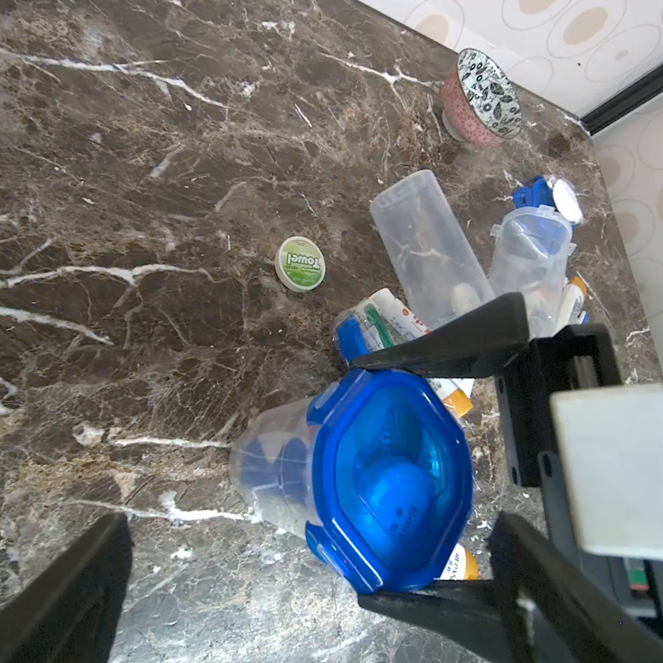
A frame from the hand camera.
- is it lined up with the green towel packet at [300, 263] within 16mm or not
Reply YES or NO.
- NO.
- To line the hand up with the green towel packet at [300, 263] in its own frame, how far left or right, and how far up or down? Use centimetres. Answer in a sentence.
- The in-plane displacement from the gripper axis to the green towel packet at [300, 263] amounts to 0.8cm to the left and 3.4cm down.
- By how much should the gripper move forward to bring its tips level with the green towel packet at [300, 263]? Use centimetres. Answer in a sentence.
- Projected onto the approach axis, the distance from the fingertips to the green towel packet at [300, 263] comes to 26.4cm.
